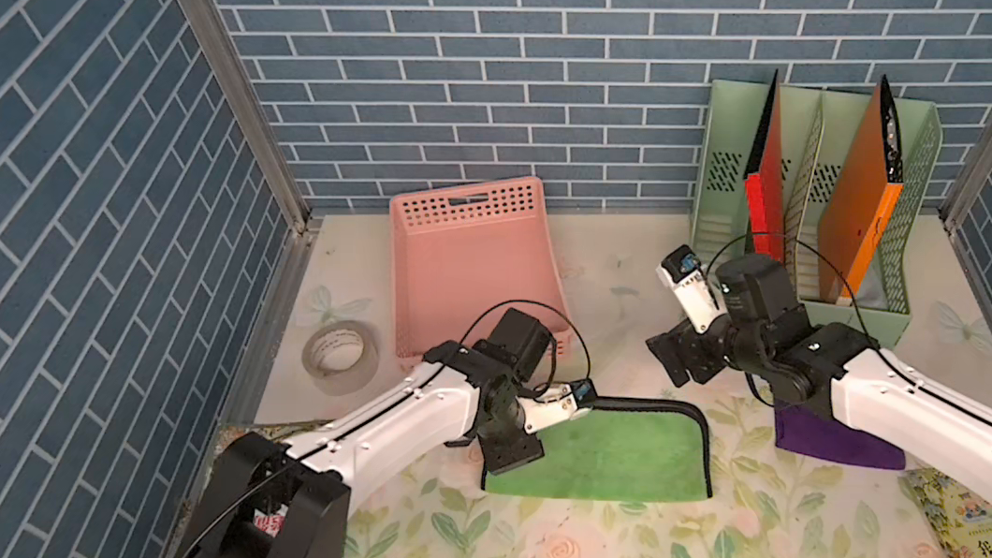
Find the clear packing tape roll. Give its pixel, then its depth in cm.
(342, 357), 102.8 cm
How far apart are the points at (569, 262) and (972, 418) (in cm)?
73.2
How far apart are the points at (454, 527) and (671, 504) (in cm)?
28.0
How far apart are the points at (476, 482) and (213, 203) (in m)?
0.565
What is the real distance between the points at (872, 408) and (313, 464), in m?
0.432
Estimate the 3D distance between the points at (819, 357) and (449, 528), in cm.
53.0
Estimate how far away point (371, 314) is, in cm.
109.5
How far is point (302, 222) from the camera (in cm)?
125.0
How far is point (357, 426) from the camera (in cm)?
52.1
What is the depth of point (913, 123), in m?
1.029
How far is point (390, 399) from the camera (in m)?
0.564
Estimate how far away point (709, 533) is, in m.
0.874
